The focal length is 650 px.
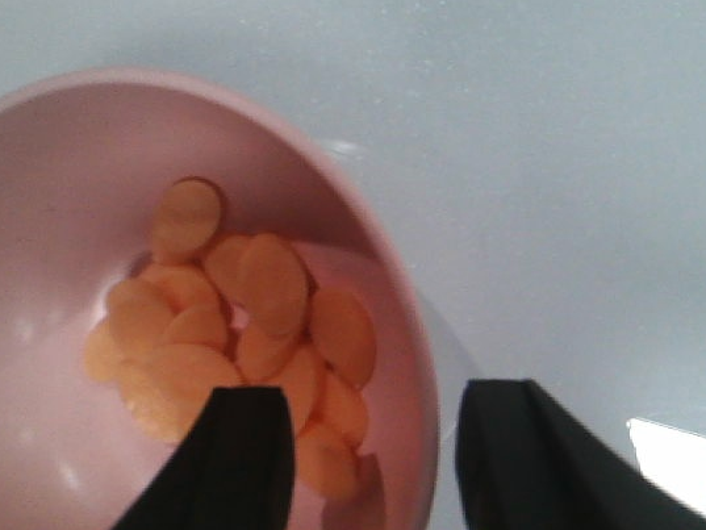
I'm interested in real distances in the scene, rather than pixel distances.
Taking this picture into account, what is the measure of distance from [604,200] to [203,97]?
0.098 meters

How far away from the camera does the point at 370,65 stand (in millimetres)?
169

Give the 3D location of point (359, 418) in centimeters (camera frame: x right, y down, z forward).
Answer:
(0.2, 3.8, 16.1)

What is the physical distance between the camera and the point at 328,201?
144 millimetres

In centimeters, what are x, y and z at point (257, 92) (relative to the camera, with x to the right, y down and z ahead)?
(-2.6, -4.7, 17.6)

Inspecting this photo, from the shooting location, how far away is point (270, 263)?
163 millimetres

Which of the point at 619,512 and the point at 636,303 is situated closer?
the point at 619,512

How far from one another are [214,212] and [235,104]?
35 millimetres

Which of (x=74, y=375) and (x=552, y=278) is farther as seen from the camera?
(x=74, y=375)

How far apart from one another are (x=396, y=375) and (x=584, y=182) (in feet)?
0.217

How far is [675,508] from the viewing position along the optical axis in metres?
0.077

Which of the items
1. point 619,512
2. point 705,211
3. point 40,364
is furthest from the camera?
point 40,364

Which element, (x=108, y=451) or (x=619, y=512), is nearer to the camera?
(x=619, y=512)

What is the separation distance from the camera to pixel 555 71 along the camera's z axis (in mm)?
160

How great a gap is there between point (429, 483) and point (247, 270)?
7.3 cm

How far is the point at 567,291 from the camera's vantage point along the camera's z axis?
0.162 metres

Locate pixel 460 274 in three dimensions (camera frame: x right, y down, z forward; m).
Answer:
(0.028, 0.002, 0.168)

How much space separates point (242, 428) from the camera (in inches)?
3.89

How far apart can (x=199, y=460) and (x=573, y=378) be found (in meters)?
0.105

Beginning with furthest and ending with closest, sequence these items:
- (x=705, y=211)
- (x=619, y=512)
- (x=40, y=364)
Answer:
(x=40, y=364), (x=705, y=211), (x=619, y=512)

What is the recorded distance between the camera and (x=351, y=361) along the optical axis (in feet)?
0.531

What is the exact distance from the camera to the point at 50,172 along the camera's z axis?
0.144 m
